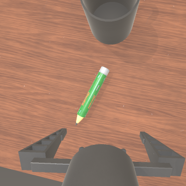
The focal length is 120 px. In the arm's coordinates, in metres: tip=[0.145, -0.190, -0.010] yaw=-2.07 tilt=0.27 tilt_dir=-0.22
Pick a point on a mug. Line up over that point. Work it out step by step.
Mug: at (110, 11)
Where the gripper would land: (107, 117)
Error right in the picture ≈ -0.003 m
Error up in the picture ≈ 0.218 m
Picture right, in the arm's axes = (cos(yaw), sin(yaw)) = (cos(-2.07), sin(-2.07)) = (-0.479, -0.878)
Picture up, in the arm's axes = (-sin(yaw), cos(yaw)) = (0.878, -0.479)
Move = error right × picture right + error up × picture up = -0.003 × (-0.479, -0.878) + 0.218 × (0.878, -0.479) = (0.193, -0.102) m
Goal = tip + move = (0.145, -0.190) + (0.193, -0.102) = (0.338, -0.292) m
Length of the move = √(0.193² + (-0.102)²) = 0.218 m
Lined up already (within 0.02 m)? 0.218 ≥ 0.02, so no
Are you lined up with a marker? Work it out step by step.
Marker: at (92, 94)
Where the gripper would land: (107, 117)
Error right in the picture ≈ -0.030 m
Error up in the picture ≈ 0.047 m
Picture right, in the arm's axes = (cos(yaw), sin(yaw)) = (cos(-2.07), sin(-2.07)) = (-0.479, -0.878)
Picture up, in the arm's axes = (-sin(yaw), cos(yaw)) = (0.878, -0.479)
Move = error right × picture right + error up × picture up = -0.030 × (-0.479, -0.878) + 0.047 × (0.878, -0.479) = (0.056, 0.004) m
Goal = tip + move = (0.145, -0.190) + (0.056, 0.004) = (0.201, -0.186) m
Length of the move = √(0.056² + 0.004²) = 0.056 m
Lined up (within 0.02 m)? 0.056 ≥ 0.02, so no
